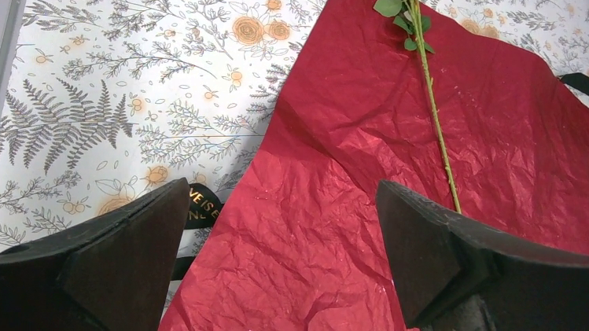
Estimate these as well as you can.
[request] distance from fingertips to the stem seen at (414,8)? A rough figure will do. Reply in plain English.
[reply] The gap is 17 inches.
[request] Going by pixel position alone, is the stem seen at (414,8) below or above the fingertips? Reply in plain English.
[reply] The stem seen at (414,8) appears above the fingertips in the image.
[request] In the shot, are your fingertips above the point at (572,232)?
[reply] Yes.
